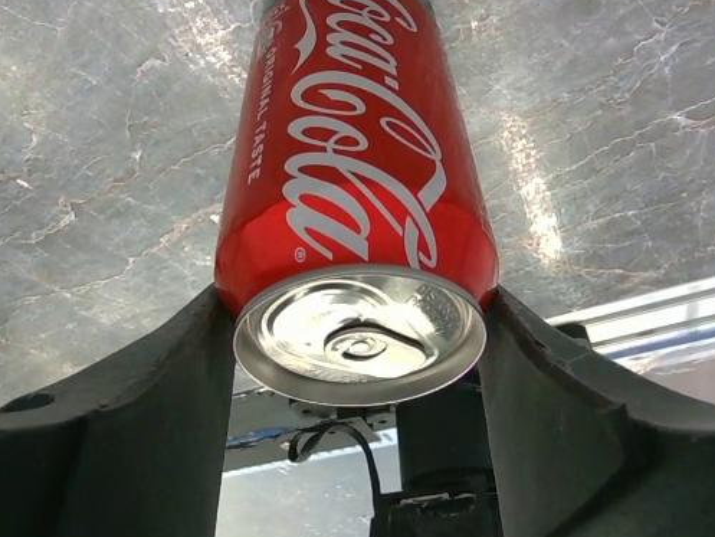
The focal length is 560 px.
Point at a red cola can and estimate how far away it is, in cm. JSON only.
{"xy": [356, 275], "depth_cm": 11.0}
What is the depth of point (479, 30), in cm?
19.1
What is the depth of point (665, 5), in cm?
18.6
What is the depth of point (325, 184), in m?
0.115
